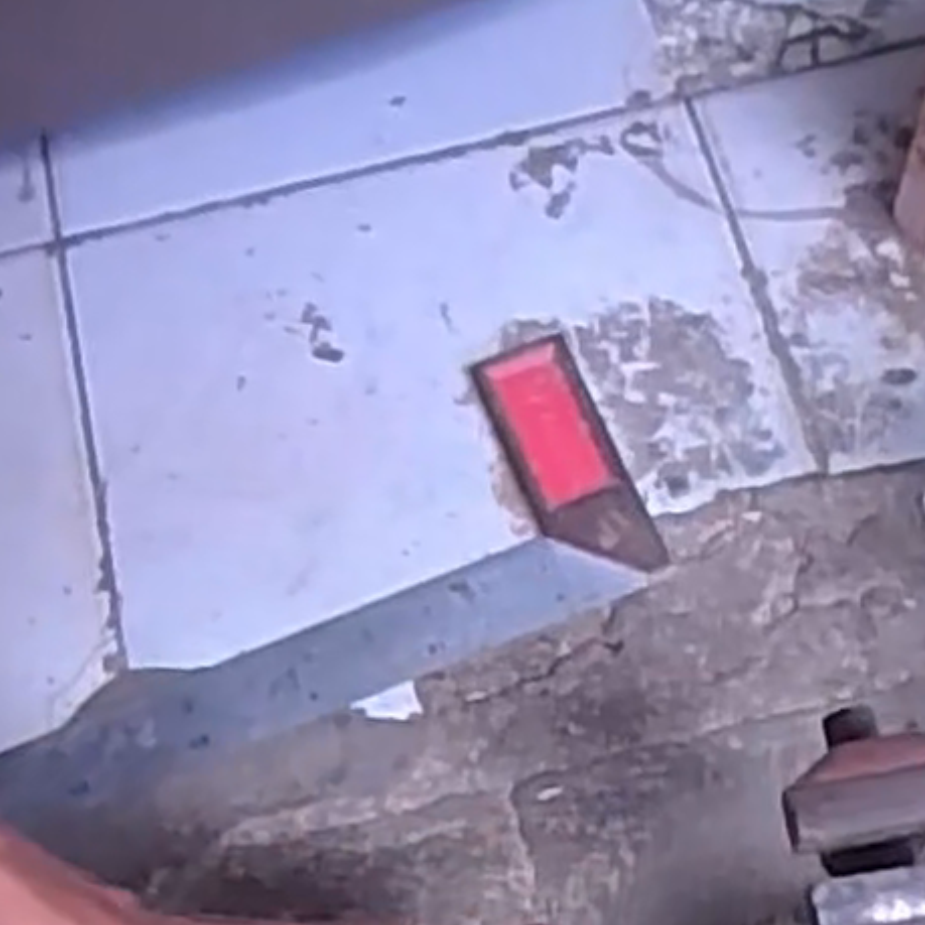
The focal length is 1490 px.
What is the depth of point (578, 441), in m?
0.616
